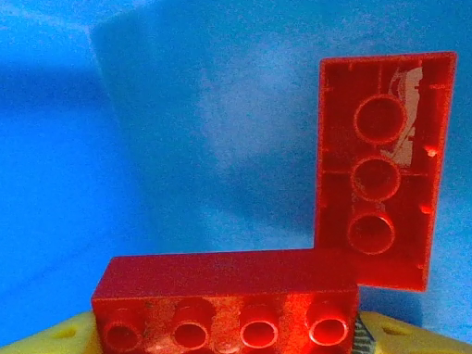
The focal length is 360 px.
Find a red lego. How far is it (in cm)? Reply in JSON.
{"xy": [384, 105], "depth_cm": 9.3}
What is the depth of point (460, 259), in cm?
12.0
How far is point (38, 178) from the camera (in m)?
0.11
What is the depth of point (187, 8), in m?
0.13
